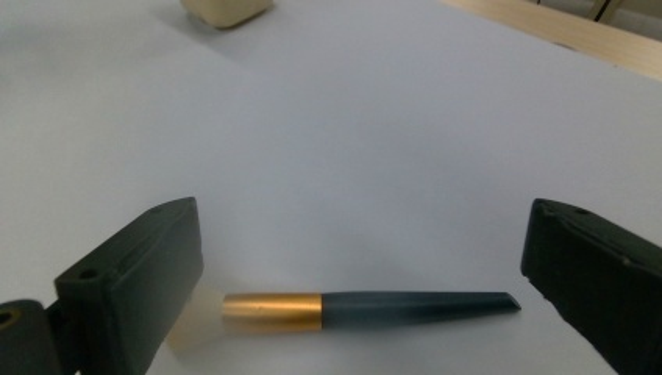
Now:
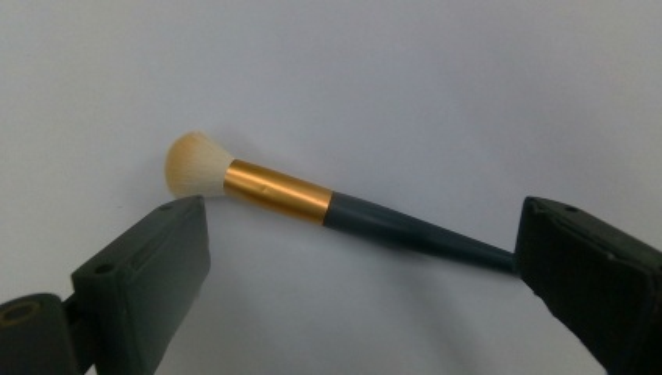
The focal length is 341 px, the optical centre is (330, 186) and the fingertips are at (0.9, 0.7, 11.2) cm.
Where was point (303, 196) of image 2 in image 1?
[296, 305]
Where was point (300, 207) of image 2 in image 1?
[296, 316]
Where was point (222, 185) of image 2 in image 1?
[221, 320]
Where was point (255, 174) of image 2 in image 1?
[248, 300]
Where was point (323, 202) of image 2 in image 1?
[316, 304]
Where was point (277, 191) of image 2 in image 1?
[271, 309]
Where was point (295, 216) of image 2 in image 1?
[294, 327]
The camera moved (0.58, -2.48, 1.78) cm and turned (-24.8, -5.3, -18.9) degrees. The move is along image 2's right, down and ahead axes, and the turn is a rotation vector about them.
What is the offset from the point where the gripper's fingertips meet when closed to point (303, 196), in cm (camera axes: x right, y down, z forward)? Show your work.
In image 1: (296, 305)
Lens distortion: small
Corrected for the turn = (296, 305) rotated by (24.8, 5.3, 18.9) degrees = (317, 144)
Parallax in y = 144 - 196 = -52 px
Pixels from centre = 144 - 186 = -42 px
Depth = (focal length * move down - pixels from centre * move ahead) / parallax = (341 * (-2.48) - (-42) * 1.78) / (-52) = (-845.68 - (-74.76)) / (-52) = -770.92 / (-52) = 14.8 cm
Right of the camera = (x - centre x) * depth / focal length = (303 - 330) * 14.8 / 341 = -1.2 cm
Down from the camera = (y - centre y) * depth / focal length = (196 - 186) * 14.8 / 341 = 0.4 cm
Offset = (right, down, depth) - fingertips = (-1.2, 0.4, 14.8) - (0.9, 0.7, 11.2) = (-2.1, -0.3, 3.6) cm
Between the fingers? no
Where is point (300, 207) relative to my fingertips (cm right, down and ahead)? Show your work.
In image 1: (296, 316)
Lens distortion: small
Corrected for the turn = (296, 316) rotated by (24.8, 5.3, 18.9) degrees = (315, 153)
Parallax in y = 153 - 207 = -54 px
Pixels from centre = 153 - 186 = -33 px
Depth = (focal length * move down - pixels from centre * move ahead) / parallax = (341 * (-2.48) - (-33) * 1.78) / (-54) = (-845.68 - (-58.74)) / (-54) = -786.94 / (-54) = 14.6 cm
Right of the camera = (x - centre x) * depth / focal length = (300 - 330) * 14.6 / 341 = -1.3 cm
Down from the camera = (y - centre y) * depth / focal length = (207 - 186) * 14.6 / 341 = 0.9 cm
Offset = (right, down, depth) - fingertips = (-1.3, 0.9, 14.6) - (0.9, 0.7, 11.2) = (-2.2, 0.2, 3.4) cm
Between the fingers? no
